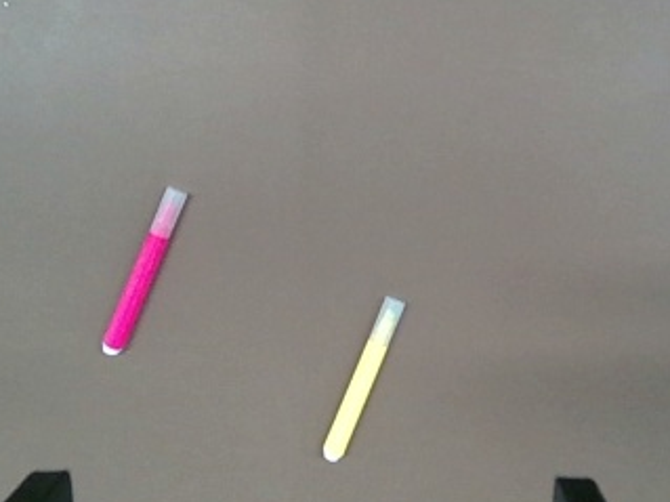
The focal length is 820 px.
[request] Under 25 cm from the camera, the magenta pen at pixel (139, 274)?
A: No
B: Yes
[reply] A
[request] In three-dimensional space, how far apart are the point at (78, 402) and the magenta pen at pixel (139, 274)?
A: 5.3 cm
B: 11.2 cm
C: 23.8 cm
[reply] B
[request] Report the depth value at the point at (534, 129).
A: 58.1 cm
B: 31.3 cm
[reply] A
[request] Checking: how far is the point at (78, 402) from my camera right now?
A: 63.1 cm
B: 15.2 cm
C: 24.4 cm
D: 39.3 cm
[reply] A
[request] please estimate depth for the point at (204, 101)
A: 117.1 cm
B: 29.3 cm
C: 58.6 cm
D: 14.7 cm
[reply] C
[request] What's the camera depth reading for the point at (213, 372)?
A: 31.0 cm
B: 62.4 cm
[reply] B
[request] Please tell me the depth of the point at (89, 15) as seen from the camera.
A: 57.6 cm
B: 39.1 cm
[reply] A
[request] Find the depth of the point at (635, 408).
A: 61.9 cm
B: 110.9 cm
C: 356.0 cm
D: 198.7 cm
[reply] A
